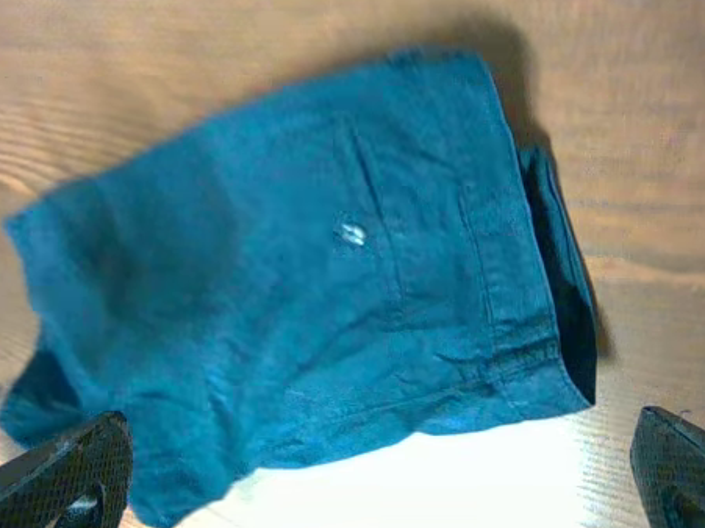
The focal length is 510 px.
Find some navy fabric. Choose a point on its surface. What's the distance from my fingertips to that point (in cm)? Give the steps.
Where the fingertips would meet: at (377, 450), depth ~ 9.5 cm
Navy fabric: at (308, 283), depth ~ 36.4 cm
Forward = object depth - fingertip depth = 36.4 - 9.5 = 26.9 cm
Right of the fingertips ~ -4.9 cm
Down from the fingertips ~ -2.1 cm
Straight-line distance = sqrt(forward**2 + right**2 + down**2) = sqrt(26.9**2 + (-4.9)**2 + (-2.1)**2) = 27.4 cm
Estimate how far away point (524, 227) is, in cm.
30.9
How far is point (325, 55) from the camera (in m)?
0.38
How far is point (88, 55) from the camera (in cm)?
47.4
